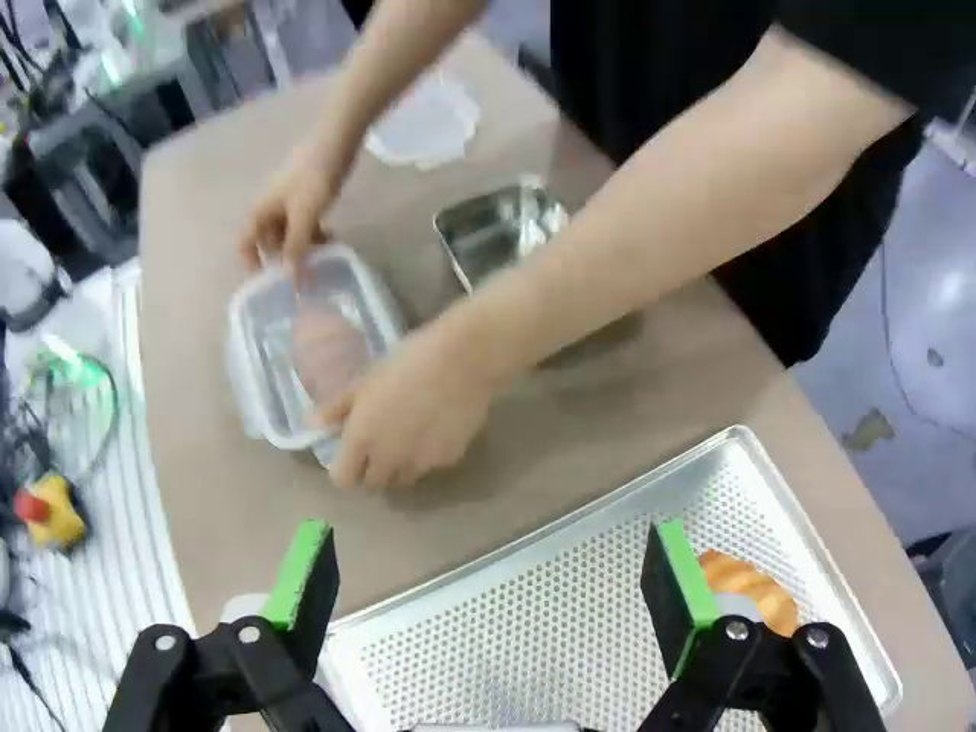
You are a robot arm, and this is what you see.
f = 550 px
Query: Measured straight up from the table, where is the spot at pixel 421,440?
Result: 0.094 m
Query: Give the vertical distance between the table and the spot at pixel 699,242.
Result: 0.198 m
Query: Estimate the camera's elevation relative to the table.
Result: 0.440 m
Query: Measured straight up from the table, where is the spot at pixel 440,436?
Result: 0.093 m
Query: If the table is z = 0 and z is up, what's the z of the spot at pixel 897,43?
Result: 0.330 m
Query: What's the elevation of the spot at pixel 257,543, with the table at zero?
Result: 0.000 m
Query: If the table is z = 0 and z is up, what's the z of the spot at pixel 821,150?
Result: 0.254 m
